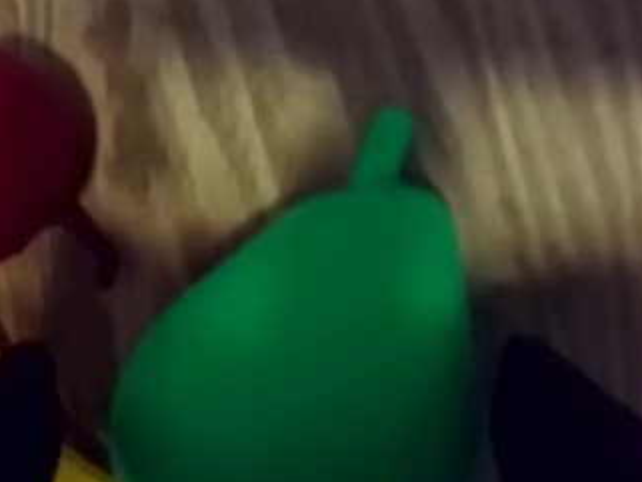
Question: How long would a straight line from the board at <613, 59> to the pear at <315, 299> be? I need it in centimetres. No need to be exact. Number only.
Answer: 8

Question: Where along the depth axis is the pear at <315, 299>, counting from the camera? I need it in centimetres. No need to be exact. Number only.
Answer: 12

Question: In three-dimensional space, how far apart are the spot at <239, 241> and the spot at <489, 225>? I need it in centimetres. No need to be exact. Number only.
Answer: 5

